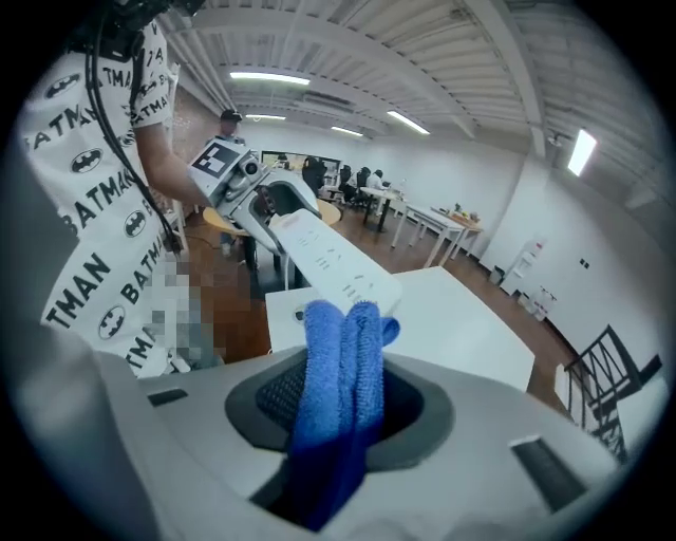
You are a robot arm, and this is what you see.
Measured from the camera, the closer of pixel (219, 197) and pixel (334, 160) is pixel (219, 197).
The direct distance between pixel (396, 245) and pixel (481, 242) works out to 2.06 meters.
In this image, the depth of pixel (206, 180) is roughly 0.15 meters.
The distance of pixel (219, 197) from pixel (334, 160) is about 6.41 meters.
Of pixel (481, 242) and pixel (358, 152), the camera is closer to pixel (481, 242).
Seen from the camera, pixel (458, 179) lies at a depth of 2.95 meters.
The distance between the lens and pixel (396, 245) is 2.88 meters.
